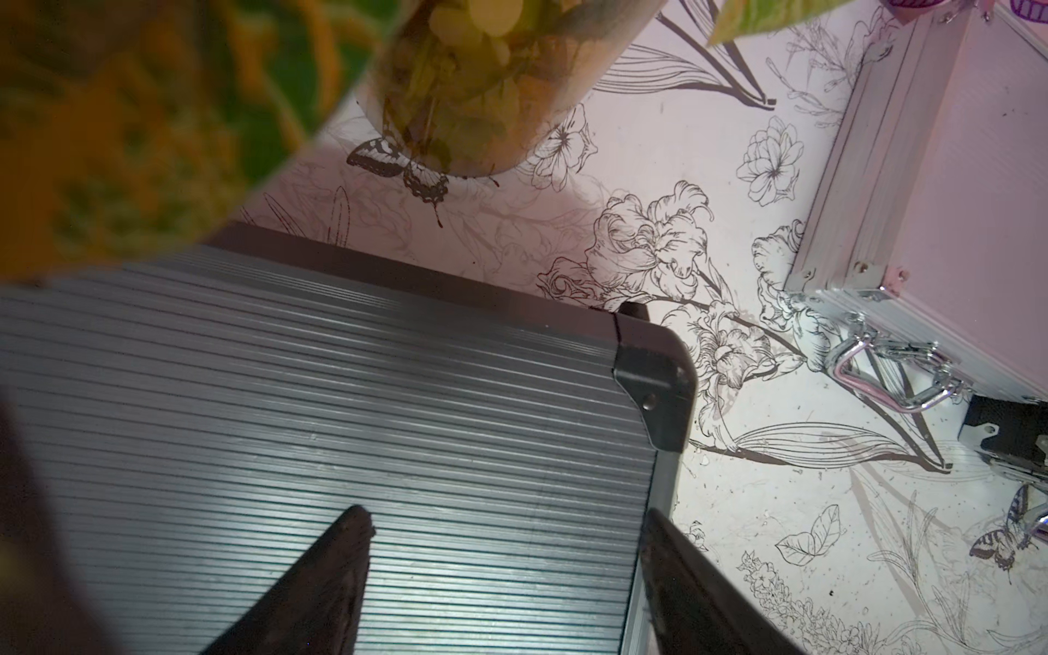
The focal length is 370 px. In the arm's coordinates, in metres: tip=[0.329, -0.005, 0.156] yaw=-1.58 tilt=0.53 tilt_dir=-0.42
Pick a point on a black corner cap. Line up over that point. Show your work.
Black corner cap: pixel (651, 374)
Where the gripper would land: (479, 458)
Offset right in the image ~ 0.071 m
Offset up in the image ~ 0.030 m
Image right, in the arm's axes = (cos(yaw), sin(yaw)) = (cos(-1.58), sin(-1.58)) = (-0.009, -1.000)
Image up, in the arm's axes = (-sin(yaw), cos(yaw)) = (1.000, -0.009)
Move = offset right * image right + offset up * image up = 0.071 * (-0.009, -1.000) + 0.030 * (1.000, -0.009) = (0.029, -0.071) m
Target = tip + move = (0.329, -0.005) + (0.029, -0.071) = (0.358, -0.076) m
Distance to move = sqrt(0.029**2 + (-0.071)**2) = 0.077 m
Lined up before moving (within 0.02 m)? 0.077 >= 0.02, so no
